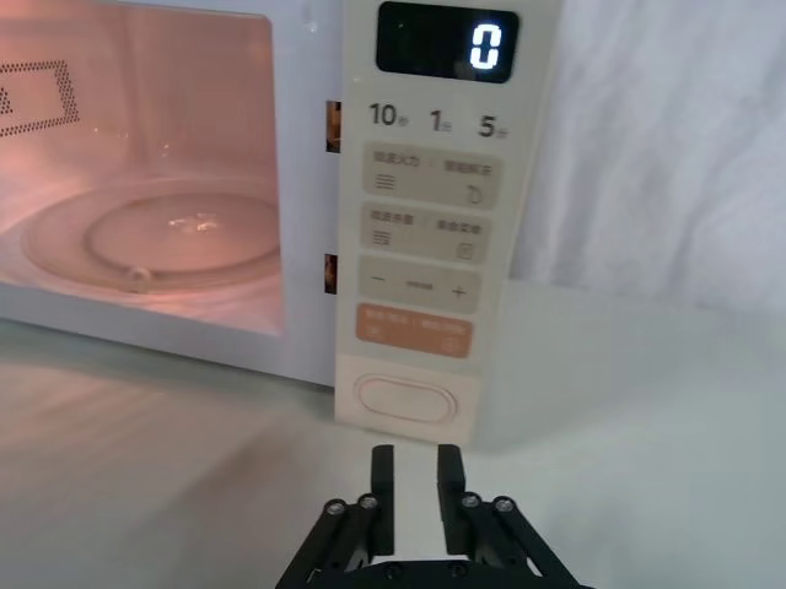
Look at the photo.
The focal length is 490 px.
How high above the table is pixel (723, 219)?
2.6 inches
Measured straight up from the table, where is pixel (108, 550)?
0.0 inches
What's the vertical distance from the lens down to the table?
8.9 inches
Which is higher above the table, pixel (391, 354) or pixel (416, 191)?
Pixel (416, 191)
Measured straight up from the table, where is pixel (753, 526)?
0.0 inches
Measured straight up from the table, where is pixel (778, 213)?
3.2 inches
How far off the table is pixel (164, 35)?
7.1 inches
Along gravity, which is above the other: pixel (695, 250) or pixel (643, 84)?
Pixel (643, 84)
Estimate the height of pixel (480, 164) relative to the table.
6.8 inches
